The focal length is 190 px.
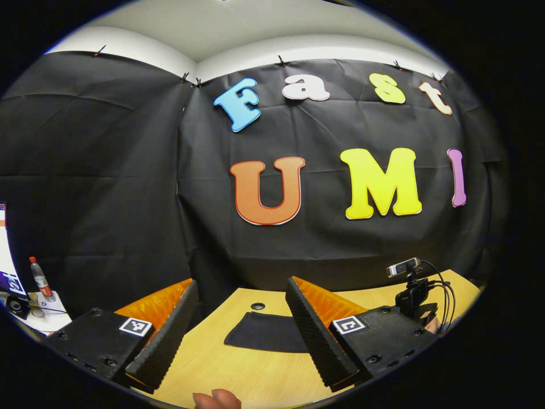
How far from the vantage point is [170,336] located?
0.200ft

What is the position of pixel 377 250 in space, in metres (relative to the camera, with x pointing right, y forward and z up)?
(0.402, 0.583, -0.187)

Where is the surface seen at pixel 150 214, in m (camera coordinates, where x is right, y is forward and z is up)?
(-0.507, 0.638, -0.046)

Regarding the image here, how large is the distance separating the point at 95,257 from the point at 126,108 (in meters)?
0.752

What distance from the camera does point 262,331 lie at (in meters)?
0.384

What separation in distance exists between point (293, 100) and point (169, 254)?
94.1 cm

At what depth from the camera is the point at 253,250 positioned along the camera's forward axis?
2.245 ft

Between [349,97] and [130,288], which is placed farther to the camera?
[349,97]

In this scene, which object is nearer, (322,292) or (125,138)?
(322,292)

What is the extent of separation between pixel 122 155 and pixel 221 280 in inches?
30.72

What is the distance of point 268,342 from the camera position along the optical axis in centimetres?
33.3

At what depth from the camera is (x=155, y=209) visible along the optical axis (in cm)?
65.8

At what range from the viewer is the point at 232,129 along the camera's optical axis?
731mm

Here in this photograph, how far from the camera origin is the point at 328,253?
0.623 meters

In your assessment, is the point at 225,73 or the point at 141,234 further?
the point at 225,73

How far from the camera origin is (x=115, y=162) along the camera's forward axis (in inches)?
20.13

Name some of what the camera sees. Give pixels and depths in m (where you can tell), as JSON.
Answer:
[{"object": "stand", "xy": [410, 283]}, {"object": "bottle", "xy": [40, 278]}, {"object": "jeans", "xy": [263, 332], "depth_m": 0.380}]

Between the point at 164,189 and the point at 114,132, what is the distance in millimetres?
389
